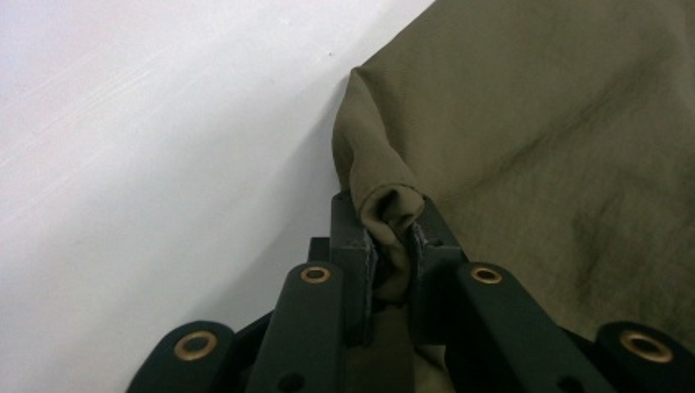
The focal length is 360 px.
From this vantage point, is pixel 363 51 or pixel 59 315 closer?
pixel 59 315

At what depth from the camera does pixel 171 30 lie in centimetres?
13.5

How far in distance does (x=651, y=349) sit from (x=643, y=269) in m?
0.06

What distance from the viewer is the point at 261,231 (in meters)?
0.11

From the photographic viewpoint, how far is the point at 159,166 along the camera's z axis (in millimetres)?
116

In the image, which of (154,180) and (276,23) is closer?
(154,180)

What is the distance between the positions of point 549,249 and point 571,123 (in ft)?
0.18

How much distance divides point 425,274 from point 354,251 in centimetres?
1.6

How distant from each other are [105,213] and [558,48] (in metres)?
0.18

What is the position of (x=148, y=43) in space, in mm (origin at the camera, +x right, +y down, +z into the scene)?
(-74, -57, 132)

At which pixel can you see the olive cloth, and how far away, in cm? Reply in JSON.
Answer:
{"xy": [531, 123], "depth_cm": 12.8}

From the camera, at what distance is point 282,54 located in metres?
0.14

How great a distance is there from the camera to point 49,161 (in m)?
0.11

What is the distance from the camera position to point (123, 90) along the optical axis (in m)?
0.12

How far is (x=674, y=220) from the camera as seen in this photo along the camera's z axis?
111 millimetres

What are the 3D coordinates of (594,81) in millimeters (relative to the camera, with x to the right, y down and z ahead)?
(99, -47, 142)

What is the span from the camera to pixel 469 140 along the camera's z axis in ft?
0.39

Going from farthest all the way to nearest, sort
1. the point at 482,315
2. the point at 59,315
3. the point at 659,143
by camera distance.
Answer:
the point at 659,143
the point at 59,315
the point at 482,315
